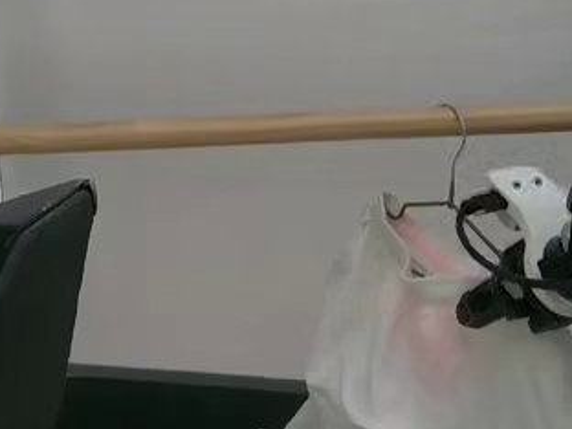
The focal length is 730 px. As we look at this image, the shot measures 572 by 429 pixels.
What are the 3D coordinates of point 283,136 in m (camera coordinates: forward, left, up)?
(0.666, 0.004, 0.072)

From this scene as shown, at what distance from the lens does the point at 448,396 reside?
588 millimetres

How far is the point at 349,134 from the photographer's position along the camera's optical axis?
0.660 m

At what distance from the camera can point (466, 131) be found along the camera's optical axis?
63.3 centimetres

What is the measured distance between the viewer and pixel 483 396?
1.860ft

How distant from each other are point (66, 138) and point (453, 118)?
1.123ft

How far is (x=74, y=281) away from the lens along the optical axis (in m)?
0.094

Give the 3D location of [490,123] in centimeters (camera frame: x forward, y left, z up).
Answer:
(62.5, -17.4, 7.8)

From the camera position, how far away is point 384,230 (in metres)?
0.618

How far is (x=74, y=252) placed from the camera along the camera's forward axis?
3.66 inches

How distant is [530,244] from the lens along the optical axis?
43.9 centimetres

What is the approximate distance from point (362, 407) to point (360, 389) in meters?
0.015

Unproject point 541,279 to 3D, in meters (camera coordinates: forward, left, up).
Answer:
(0.431, -0.148, -0.037)

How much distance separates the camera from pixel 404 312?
61.0 centimetres
